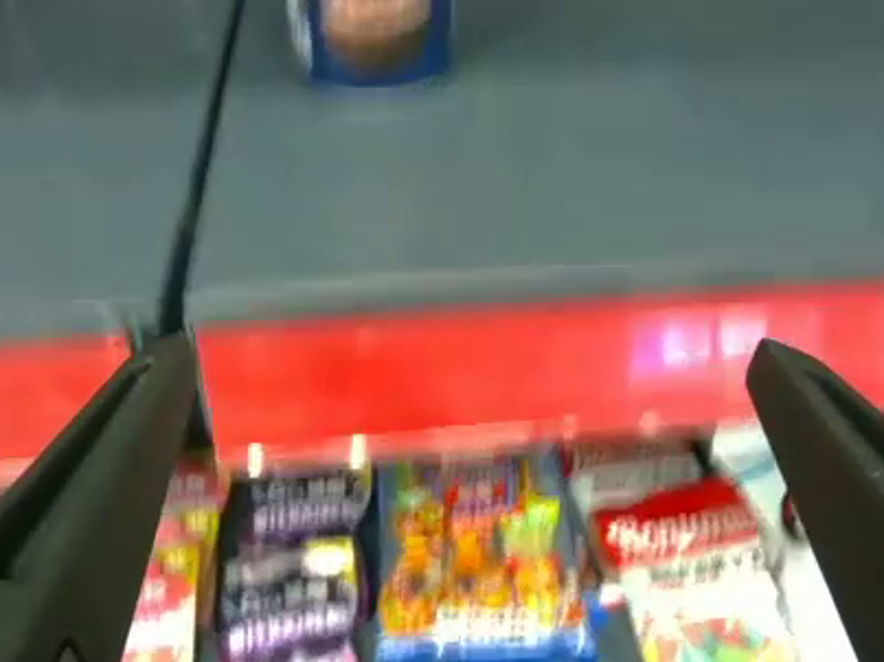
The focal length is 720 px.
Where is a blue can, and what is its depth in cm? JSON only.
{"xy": [371, 31], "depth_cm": 25.2}
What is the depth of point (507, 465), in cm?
60.2
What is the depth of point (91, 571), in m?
0.082
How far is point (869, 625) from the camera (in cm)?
9.3
